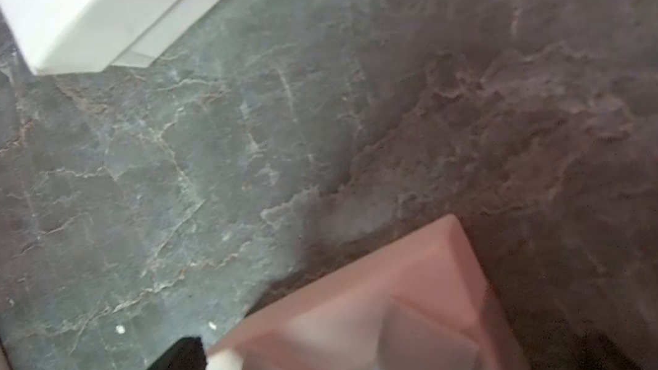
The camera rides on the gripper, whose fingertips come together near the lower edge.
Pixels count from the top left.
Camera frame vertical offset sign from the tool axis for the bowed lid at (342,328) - Up.
